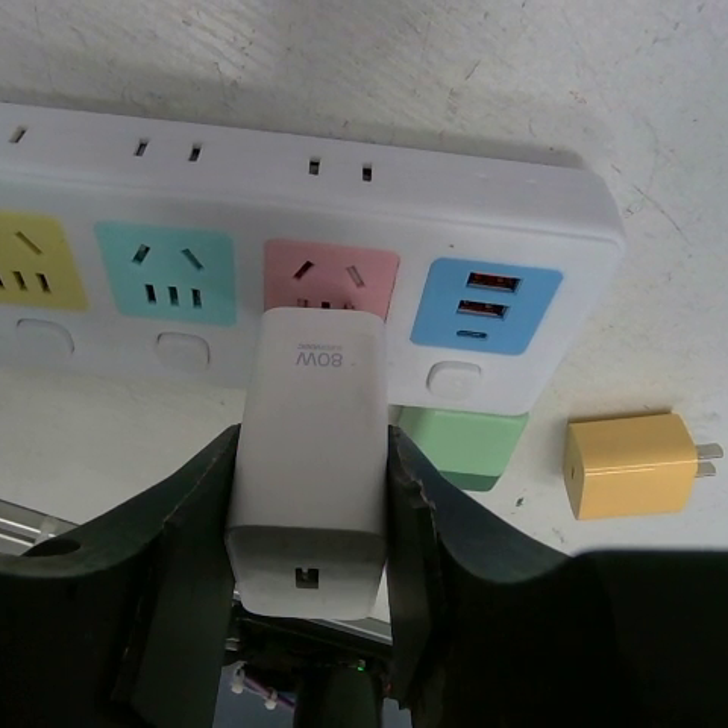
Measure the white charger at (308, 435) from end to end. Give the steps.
Actual span: about 7.1 cm
Edge pixels: (303, 617), (312, 308)
Span in the image = sqrt((312 - 303)^2 + (617 - 308)^2) = 309 px
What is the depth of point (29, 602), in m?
0.047
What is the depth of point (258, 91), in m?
0.156
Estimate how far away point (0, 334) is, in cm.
17.8
